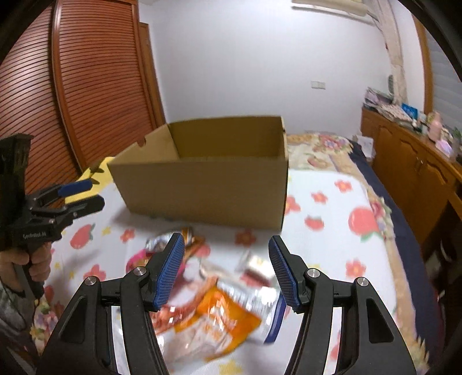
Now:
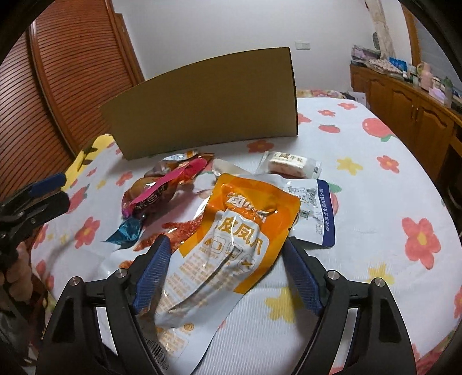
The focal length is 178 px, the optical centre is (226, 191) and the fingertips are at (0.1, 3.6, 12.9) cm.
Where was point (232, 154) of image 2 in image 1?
[220, 242]
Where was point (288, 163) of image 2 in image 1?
[260, 271]
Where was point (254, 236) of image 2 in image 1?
[220, 337]
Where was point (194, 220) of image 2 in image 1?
[183, 307]
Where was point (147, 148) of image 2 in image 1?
[149, 211]
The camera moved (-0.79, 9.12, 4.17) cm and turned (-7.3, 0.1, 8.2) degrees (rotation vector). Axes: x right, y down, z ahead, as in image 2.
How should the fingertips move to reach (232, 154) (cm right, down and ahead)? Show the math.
Same point in image 1: (220, 242)
Lens distortion: small
Corrected for the turn = (220, 242) rotated by (7.3, -0.1, -8.2) degrees = (225, 219)
Shift in y = 219 − 154 = 65 px
Pixels from centre = 219 − 191 = 28 px
Depth = (focal length × move down − pixels from centre × move ahead) ÷ shift = (178 × 9.12 − 28 × 4.17) ÷ 65 = (1623.36 − 116.76) ÷ 65 = 1506.6 ÷ 65 = 23.2 cm
Right of the camera = (x − centre x) × depth ÷ focal length = (232 − 226) × 23.2 ÷ 178 = 0.8 cm
Down from the camera = (y − centre y) × depth ÷ focal length = (154 − 191) × 23.2 ÷ 178 = -4.8 cm
Offset = (right, down, depth) − fingertips = (0.8, -4.8, 23.2) − (0.1, 3.6, 12.9) = (0.7, -8.4, 10.3) cm
Between the fingers? no
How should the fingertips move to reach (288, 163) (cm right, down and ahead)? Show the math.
Same point in image 1: (260, 271)
Lens distortion: too large to triangulate
Depth by eye ≈ 16.5 cm
Right of the camera ≈ 6.1 cm
Down from the camera ≈ -2.7 cm
Offset = (right, down, depth) − fingertips = (6.1, -2.7, 16.5) − (0.1, 3.6, 12.9) = (6.0, -6.3, 3.6) cm
Between the fingers? no
